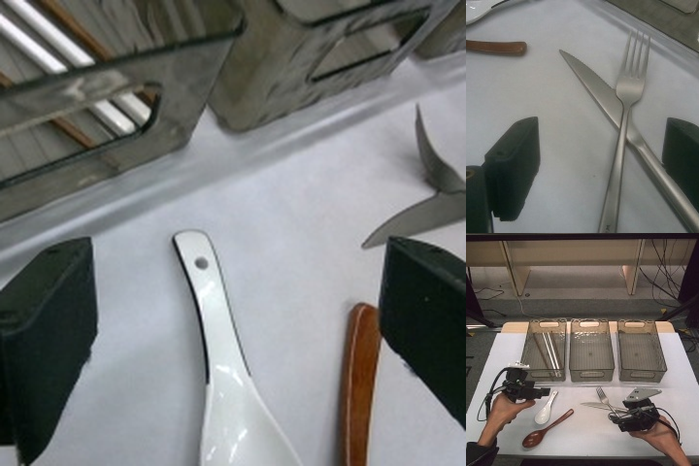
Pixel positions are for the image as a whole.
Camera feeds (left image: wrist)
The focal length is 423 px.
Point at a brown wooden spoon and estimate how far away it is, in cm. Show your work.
Location: (358, 387)
Edge pixels: (342, 382), (373, 386)
Span in the image = sqrt((373 - 342)^2 + (386 - 382)^2) = 31 px
Physical span ≈ 1.5 cm
Distance from the camera = focal length * physical span / span in the image = 423 * 1.5 / 31 = 20.5 cm
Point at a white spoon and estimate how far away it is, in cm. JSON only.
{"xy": [222, 358], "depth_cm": 17.6}
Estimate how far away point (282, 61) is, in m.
0.180
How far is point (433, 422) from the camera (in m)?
0.196
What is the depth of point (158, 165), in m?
0.208
